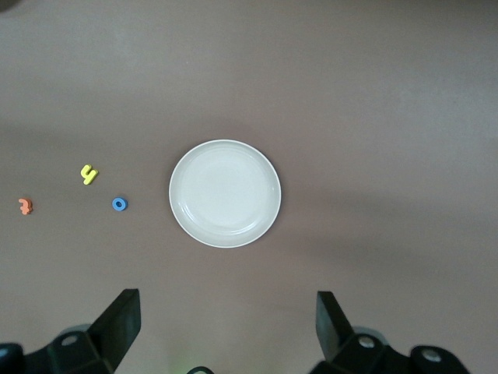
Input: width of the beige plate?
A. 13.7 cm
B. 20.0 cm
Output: B. 20.0 cm
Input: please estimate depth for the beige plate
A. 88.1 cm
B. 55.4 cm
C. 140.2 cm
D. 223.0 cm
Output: B. 55.4 cm
